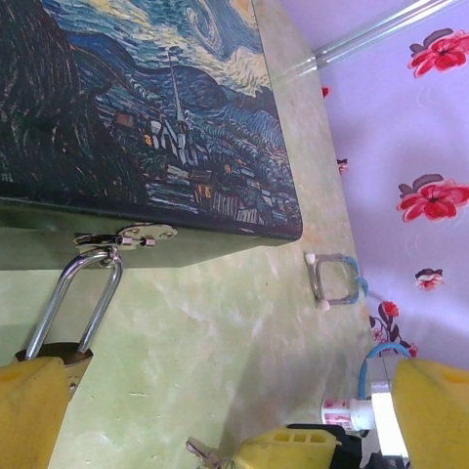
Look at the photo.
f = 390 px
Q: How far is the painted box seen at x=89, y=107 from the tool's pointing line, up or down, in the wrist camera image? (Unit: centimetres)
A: up: 5.1 cm
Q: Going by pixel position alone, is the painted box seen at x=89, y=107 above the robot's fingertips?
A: yes
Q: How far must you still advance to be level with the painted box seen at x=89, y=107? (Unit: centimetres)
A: 4.0 cm
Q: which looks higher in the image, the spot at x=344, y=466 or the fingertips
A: the fingertips
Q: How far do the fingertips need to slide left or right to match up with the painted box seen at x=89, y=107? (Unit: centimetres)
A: left: 3.9 cm
